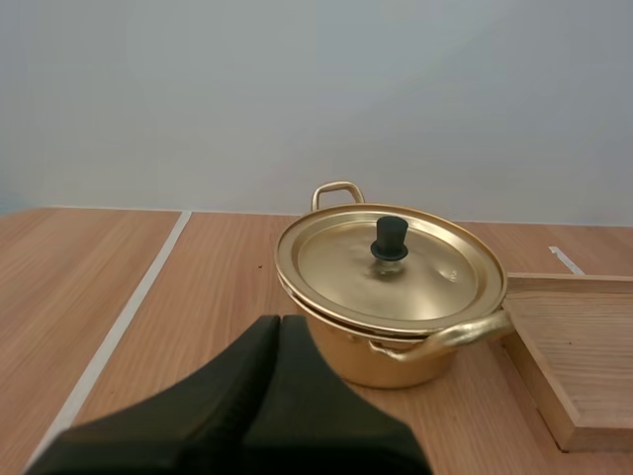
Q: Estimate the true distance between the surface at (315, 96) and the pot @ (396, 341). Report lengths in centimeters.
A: around 29.7 cm
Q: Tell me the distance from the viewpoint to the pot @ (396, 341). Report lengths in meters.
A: around 0.223 m
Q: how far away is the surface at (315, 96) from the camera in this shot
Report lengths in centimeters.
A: around 42.4 cm
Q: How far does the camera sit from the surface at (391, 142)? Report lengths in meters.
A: around 0.453 m
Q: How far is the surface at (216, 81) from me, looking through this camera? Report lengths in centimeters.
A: around 41.5 cm
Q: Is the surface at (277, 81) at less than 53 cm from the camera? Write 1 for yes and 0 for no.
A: 1
